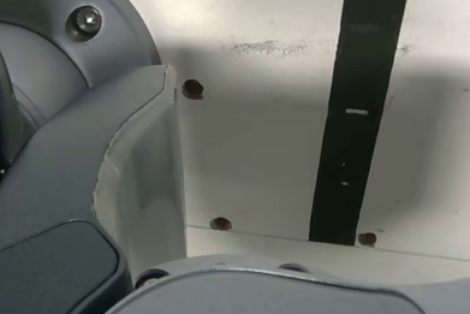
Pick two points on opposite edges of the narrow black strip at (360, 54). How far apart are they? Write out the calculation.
True size ≈ 2.0 cm
Edge pixels: (337, 49), (393, 61)
Apparent size = √((393 - 337)² + (61 - 49)²) = 57 px
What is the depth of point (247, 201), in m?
0.209
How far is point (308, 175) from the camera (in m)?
0.196
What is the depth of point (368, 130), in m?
0.181
